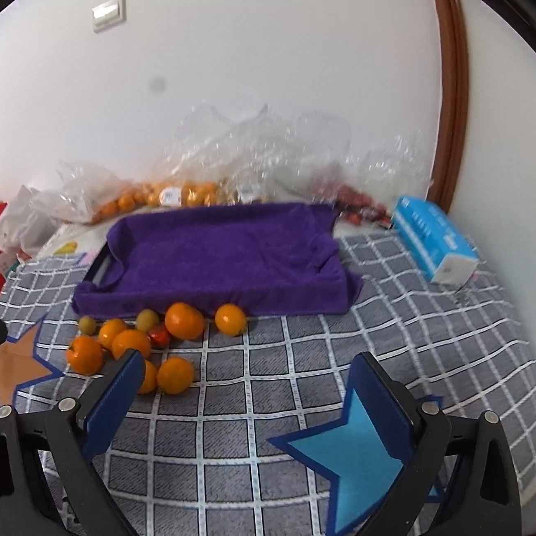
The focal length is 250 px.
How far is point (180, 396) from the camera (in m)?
0.211
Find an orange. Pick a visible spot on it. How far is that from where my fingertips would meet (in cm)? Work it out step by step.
Where the fingertips would meet: pixel (250, 351), depth ≈ 12.9 cm
Orange: pixel (184, 320), depth ≈ 24.3 cm
Ahead = object depth − fingertip depth = 24.3 − 12.9 = 11.4 cm
Right of the fingertips ≈ -6.4 cm
Down from the fingertips ≈ 0.2 cm
Distance = √(ahead² + right² + down²) = √(11.4² + (-6.4)² + 0.2²) = 13.1 cm
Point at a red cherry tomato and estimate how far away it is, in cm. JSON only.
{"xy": [159, 334], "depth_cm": 24.4}
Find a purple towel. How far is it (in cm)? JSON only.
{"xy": [266, 259], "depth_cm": 34.2}
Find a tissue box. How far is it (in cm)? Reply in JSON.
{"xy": [438, 248], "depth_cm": 26.9}
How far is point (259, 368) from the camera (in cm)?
23.0
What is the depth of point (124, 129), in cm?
46.7
